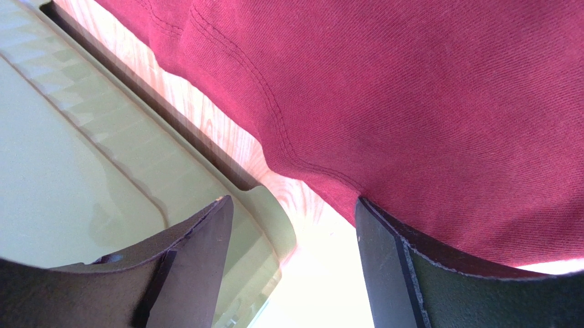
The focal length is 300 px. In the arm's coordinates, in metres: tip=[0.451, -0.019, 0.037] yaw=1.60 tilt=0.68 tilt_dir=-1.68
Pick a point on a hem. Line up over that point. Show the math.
Hem: pixel (274, 125)
Going straight down, the gripper lands at: (313, 186)
Offset right in the image ≈ -0.021 m
Offset up in the image ≈ 0.033 m
Image right, in the arm's axes = (cos(yaw), sin(yaw)) = (cos(1.60), sin(1.60)) = (-0.029, 1.000)
Image up, in the arm's axes = (-sin(yaw), cos(yaw)) = (-1.000, -0.029)
Move = offset right × image right + offset up × image up = -0.021 × (-0.029, 1.000) + 0.033 × (-1.000, -0.029) = (-0.032, -0.022) m
New position = tip + move = (0.451, -0.019) + (-0.032, -0.022) = (0.419, -0.041) m
Distance to move = √((-0.032)² + (-0.022)²) = 0.039 m
Lined up already (within 0.02 m)? 0.039 ≥ 0.02, so no
